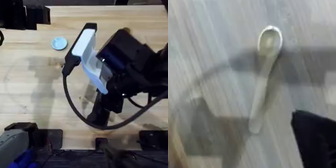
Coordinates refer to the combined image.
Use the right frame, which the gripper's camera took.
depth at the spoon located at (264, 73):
29.0 centimetres.
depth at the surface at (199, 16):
29.6 centimetres.
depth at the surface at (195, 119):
31.0 centimetres.
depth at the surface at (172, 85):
30.8 centimetres.
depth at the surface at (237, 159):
31.0 centimetres.
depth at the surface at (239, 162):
31.0 centimetres.
